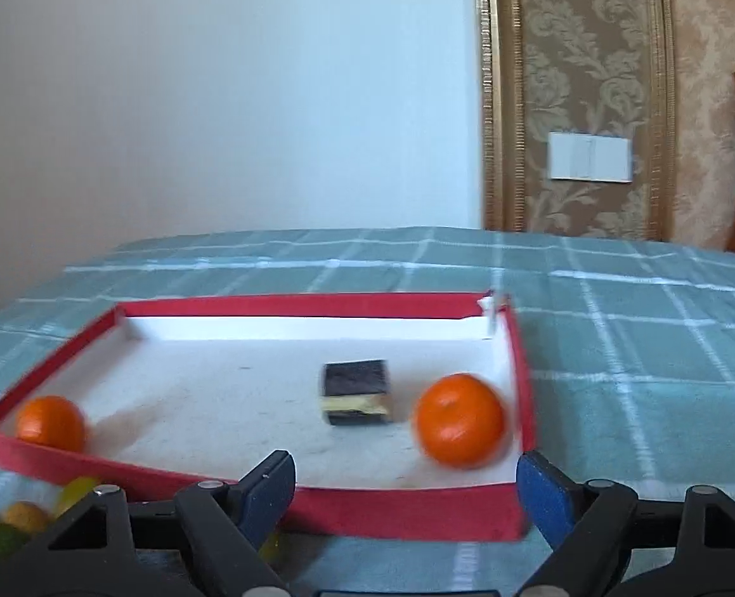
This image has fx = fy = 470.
In this photo, does the spot at pixel (x=548, y=47) lie less than 16 inches from the point the shot was taken from? (yes/no)
No
Report the depth value at the spot at pixel (x=496, y=446).
8.2 inches
Distance of the spot at pixel (x=507, y=349) from the lens?
10.8 inches
The spot at pixel (x=29, y=195) is how far from the camera?
35.4 inches
What depth would a depth sensor at the camera report for the spot at pixel (x=367, y=73)?
33.1 inches
